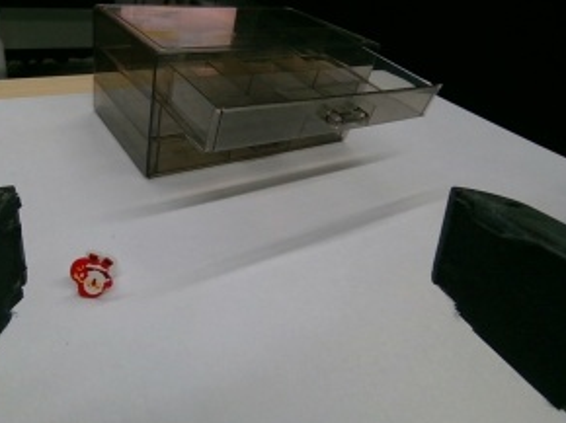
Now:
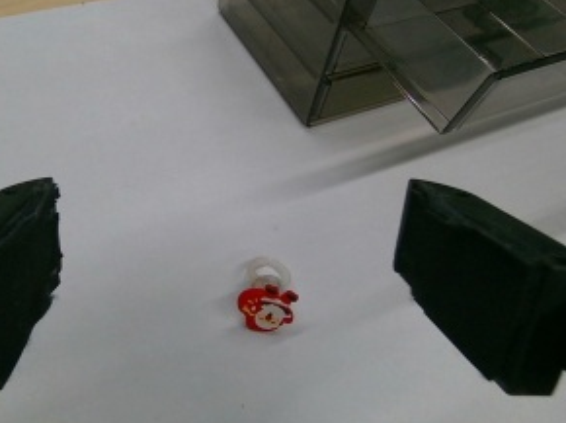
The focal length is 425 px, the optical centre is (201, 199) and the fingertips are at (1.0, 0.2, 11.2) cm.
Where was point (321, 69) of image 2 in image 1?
[147, 132]
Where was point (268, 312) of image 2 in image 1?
[93, 278]
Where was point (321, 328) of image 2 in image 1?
[139, 295]
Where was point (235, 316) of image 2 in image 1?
[71, 288]
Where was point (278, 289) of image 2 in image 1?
[98, 257]
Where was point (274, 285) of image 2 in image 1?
[96, 254]
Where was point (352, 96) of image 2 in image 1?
[178, 156]
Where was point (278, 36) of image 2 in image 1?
[129, 120]
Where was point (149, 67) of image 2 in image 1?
[33, 141]
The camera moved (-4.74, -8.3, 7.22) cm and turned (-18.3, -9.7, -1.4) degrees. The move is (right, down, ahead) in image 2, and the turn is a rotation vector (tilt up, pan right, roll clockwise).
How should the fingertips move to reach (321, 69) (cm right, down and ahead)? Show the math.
In image 1: (147, 132)
Lens distortion: small
Corrected for the turn = (147, 132) rotated by (18.3, 9.7, 1.4) degrees = (222, -20)
Disparity in x = 222 - 321 = -99 px
Pixels from centre = 222 - 201 = 21 px
Depth = (focal length · move right - pixels from centre · move ahead) / disparity = (425 · (-4.74) - 21 · 7.22) / (-99) = (-2014.5 - 151.62) / (-99) = -2166.12 / (-99) = 21.9 cm
Right of the camera = (x - centre x) · depth / focal length = (321 - 201) · 21.9 / 425 = 6.2 cm
Down from the camera = (y - centre y) · depth / focal length = (69 - 199) · 21.9 / 425 = -6.7 cm
From the fingertips = (right, down, depth) - fingertips = (6.2, -6.7, 21.9) - (1.0, 0.2, 11.2) = (5.2, -6.9, 10.7) cm
Between the fingers? no
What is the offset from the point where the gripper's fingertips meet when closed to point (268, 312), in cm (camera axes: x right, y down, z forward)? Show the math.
In image 1: (93, 278)
Lens distortion: small
Corrected for the turn = (93, 278) rotated by (18.3, 9.7, 1.4) degrees = (168, 139)
Disparity in y = 139 - 312 = -173 px
Pixels from centre = 139 - 199 = -60 px
Depth = (focal length · move down - pixels from centre · move ahead) / disparity = (425 · (-8.3) - (-60) · 7.22) / (-173) = (-3527.5 - (-433.2)) / (-173) = -3094.3 / (-173) = 17.9 cm
Right of the camera = (x - centre x) · depth / focal length = (268 - 201) · 17.9 / 425 = 2.8 cm
Down from the camera = (y - centre y) · depth / focal length = (312 - 199) · 17.9 / 425 = 4.8 cm
From the fingertips = (right, down, depth) - fingertips = (2.8, 4.8, 17.9) - (1.0, 0.2, 11.2) = (1.8, 4.6, 6.7) cm
Between the fingers? no
